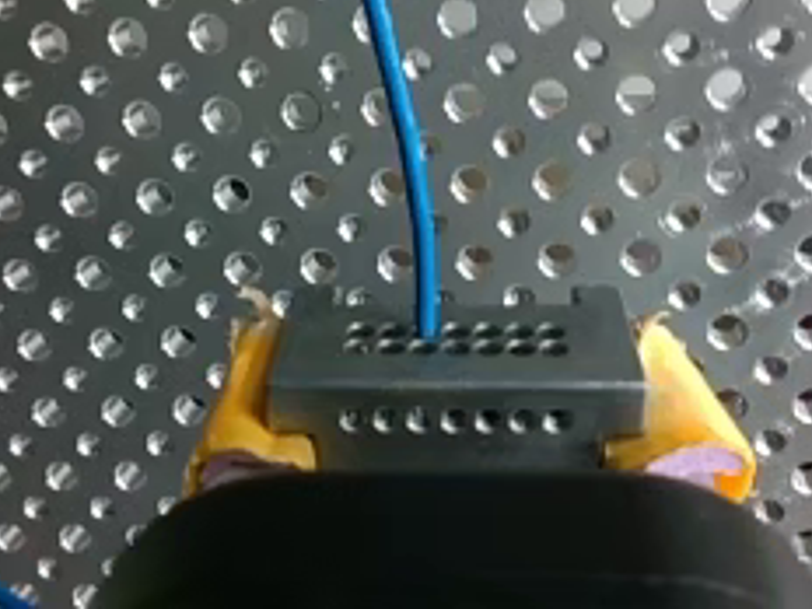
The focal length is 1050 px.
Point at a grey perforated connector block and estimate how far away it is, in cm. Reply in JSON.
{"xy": [509, 393], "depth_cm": 11.3}
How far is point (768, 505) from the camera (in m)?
0.28
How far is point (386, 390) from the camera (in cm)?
11.4
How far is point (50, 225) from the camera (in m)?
0.27
